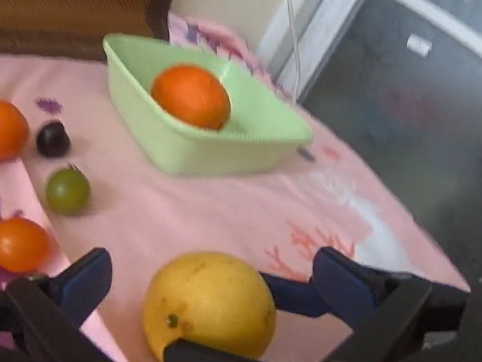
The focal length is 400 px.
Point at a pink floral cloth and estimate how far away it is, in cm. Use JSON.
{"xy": [159, 222], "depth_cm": 26.6}
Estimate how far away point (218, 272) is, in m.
0.168
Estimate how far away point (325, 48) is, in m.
0.663
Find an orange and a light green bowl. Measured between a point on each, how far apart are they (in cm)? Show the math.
Orange: pixel (189, 93), depth ~ 32.1 cm
Light green bowl: pixel (159, 137), depth ~ 29.4 cm
Gap in the image plane ~ 4.2 cm
Depth gap = 32.1 - 29.4 = 2.7 cm
Total distance = sqrt(gap in the image plane**2 + depth gap**2) = sqrt(4.2**2 + 2.7**2) = 5.0 cm
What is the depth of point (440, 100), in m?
0.536
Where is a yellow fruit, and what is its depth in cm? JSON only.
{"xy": [213, 299], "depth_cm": 15.9}
